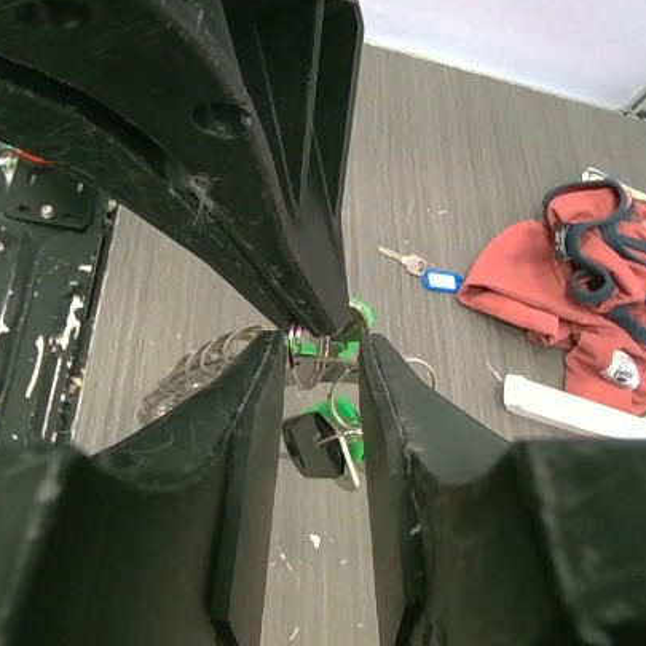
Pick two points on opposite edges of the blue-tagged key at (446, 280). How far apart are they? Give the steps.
Actual size ~ 4.2 cm
Edge pixels: (421, 278), (461, 282)
Apparent size = sqrt((461 - 421)**2 + (282 - 278)**2) = 40 px
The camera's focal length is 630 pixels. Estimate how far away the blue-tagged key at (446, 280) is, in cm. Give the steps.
Depth = focal length * actual size / apparent size = 630 * 4.2 / 40 = 66.2 cm
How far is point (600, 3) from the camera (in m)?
0.802
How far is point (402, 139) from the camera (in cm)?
72.4
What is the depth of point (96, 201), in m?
0.559
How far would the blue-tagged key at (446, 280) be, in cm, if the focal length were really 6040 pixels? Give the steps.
Depth = focal length * actual size / apparent size = 6040 * 4.2 / 40 = 634.2 cm
